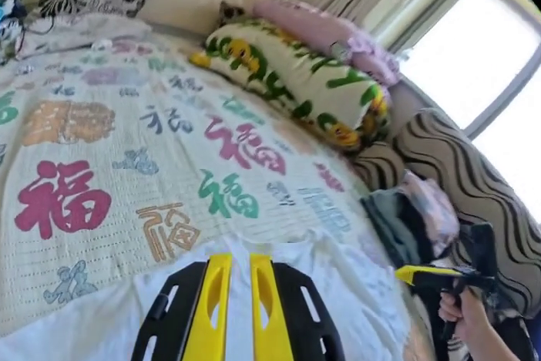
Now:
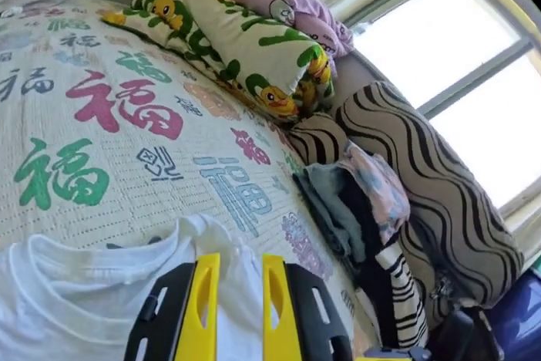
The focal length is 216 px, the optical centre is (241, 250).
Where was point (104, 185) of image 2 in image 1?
[256, 206]
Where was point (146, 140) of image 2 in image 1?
[269, 176]
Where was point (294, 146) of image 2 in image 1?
[359, 173]
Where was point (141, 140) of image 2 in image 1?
[266, 176]
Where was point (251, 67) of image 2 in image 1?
[322, 107]
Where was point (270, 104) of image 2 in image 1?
[337, 137]
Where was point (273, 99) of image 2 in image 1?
[341, 134]
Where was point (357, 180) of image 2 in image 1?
[413, 202]
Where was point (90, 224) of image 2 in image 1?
[255, 230]
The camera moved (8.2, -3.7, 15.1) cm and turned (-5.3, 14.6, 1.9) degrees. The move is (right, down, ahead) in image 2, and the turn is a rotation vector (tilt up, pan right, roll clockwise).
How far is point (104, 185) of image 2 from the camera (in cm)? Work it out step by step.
Match in image 1: (256, 206)
Lens distortion: too large to triangulate
Estimated depth ≈ 20.7 cm
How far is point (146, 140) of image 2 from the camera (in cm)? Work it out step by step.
Match in image 1: (269, 176)
Lens distortion: too large to triangulate
Estimated depth ≈ 28.2 cm
